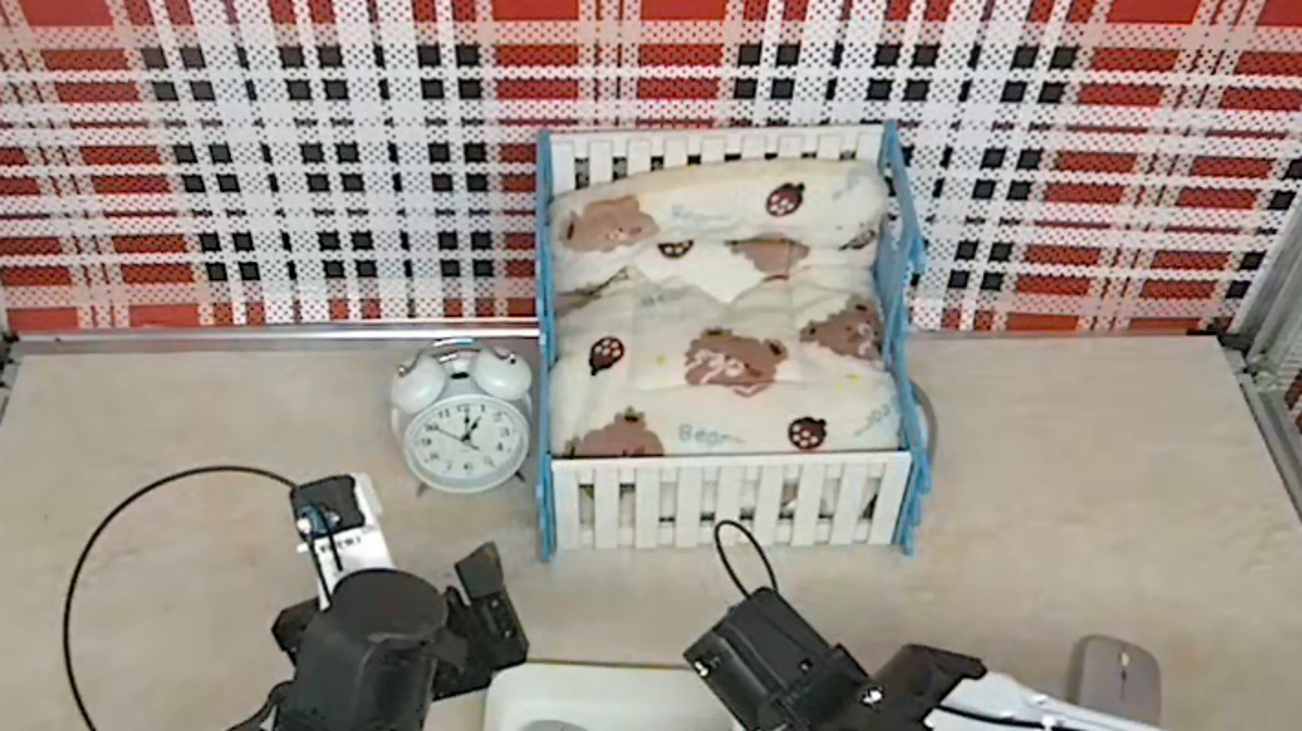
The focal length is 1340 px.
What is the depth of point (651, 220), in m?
1.098
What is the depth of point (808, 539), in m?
1.069
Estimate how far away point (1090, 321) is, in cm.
126.6
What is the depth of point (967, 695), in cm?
62.5
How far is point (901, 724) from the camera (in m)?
0.627
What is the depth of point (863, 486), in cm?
103.0
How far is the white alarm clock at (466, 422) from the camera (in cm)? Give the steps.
Endpoints: (396, 422), (535, 422)
Physical size ≈ 11.0 cm
Size in the image = 535 - 396 = 139 px
Depth = focal length * physical size / size in the image = 1340 * 11.0 / 139 = 106.0 cm
